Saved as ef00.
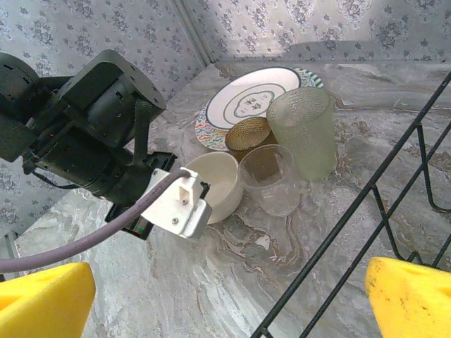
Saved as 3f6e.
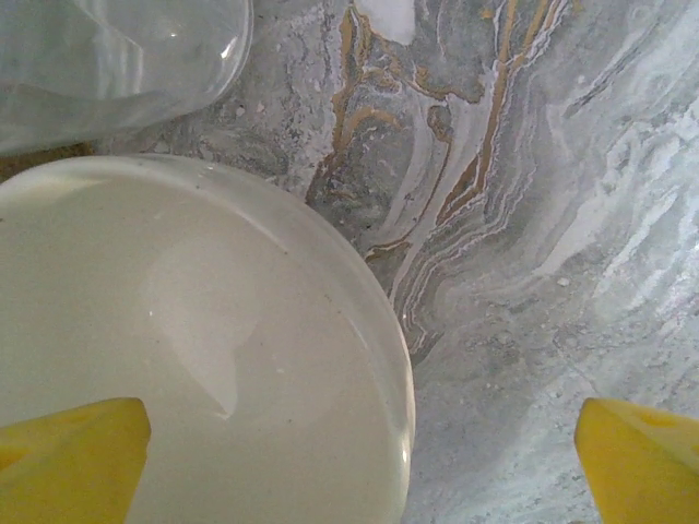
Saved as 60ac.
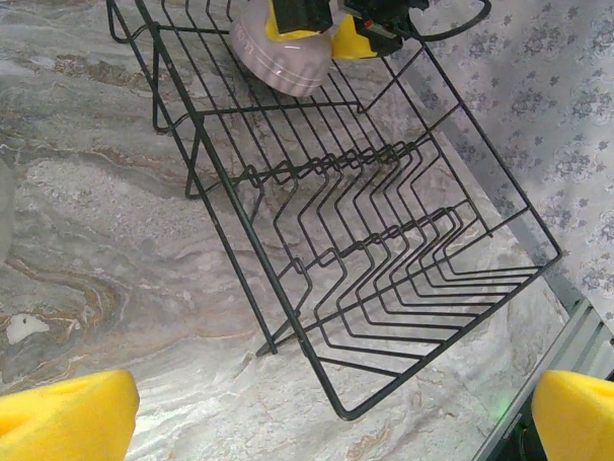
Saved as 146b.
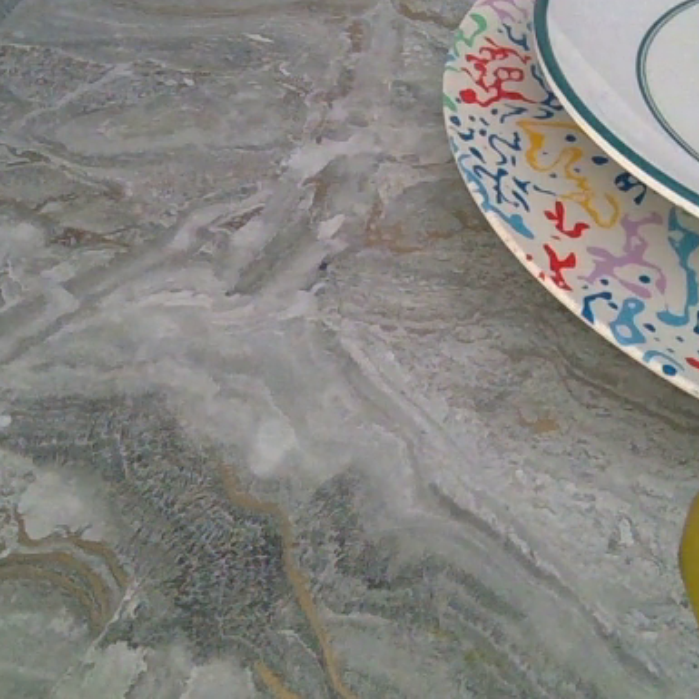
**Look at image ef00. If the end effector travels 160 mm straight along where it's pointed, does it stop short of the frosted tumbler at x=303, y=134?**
Yes.

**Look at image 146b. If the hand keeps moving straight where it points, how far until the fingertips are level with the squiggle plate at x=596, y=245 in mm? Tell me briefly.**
Around 104 mm to go.

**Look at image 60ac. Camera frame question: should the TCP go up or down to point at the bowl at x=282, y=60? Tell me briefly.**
That's a move up.

